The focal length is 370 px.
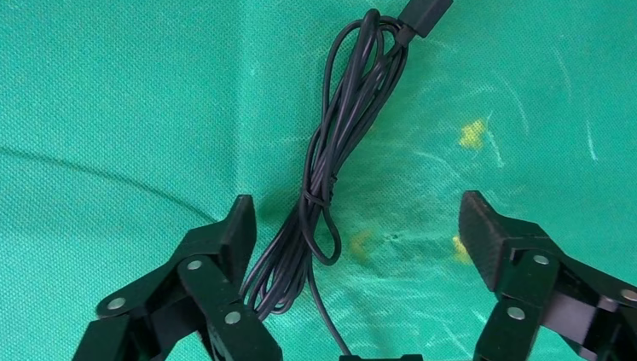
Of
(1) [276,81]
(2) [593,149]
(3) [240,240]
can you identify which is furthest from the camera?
(2) [593,149]

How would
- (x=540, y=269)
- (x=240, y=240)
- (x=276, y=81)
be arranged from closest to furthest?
(x=540, y=269) < (x=240, y=240) < (x=276, y=81)

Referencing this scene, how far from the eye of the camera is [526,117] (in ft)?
0.598

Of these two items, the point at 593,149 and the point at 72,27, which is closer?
the point at 72,27

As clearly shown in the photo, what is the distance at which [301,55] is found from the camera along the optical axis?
16.0cm

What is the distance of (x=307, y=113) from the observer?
16.3 centimetres

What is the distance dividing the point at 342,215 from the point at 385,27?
0.275ft

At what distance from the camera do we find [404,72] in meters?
0.169

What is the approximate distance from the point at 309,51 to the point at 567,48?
131 mm

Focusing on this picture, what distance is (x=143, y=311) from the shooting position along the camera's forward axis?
92 millimetres

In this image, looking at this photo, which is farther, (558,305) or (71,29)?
(71,29)

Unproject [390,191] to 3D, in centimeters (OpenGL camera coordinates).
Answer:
(3.4, -0.5, -17.5)

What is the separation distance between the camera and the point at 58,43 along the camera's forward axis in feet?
0.473

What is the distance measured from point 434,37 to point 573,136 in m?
0.093

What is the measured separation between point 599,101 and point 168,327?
223mm

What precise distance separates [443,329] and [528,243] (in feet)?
0.325

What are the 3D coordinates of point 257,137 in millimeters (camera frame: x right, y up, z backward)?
(-26, 18, -161)

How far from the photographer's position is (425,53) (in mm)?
169

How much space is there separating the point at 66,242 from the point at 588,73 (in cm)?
25.7

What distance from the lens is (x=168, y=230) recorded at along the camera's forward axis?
16.0cm

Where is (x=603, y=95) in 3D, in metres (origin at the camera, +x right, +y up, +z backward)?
(0.150, 0.045, -0.189)

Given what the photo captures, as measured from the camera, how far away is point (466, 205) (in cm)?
14.7

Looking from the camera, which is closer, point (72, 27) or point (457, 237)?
point (72, 27)
